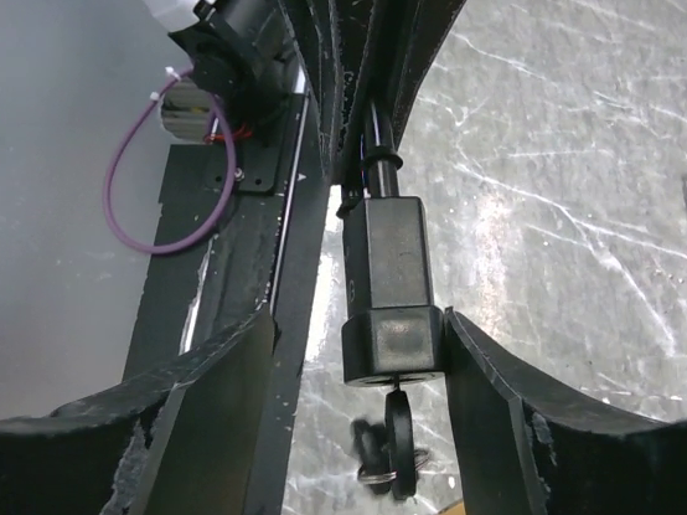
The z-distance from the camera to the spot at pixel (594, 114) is 46.4 cm.
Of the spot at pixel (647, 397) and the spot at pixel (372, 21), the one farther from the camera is the spot at pixel (647, 397).
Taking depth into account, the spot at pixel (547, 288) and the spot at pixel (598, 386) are 9.1 cm apart.
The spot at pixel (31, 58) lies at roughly 56.6 cm from the camera.
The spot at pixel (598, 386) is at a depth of 38.9 cm.
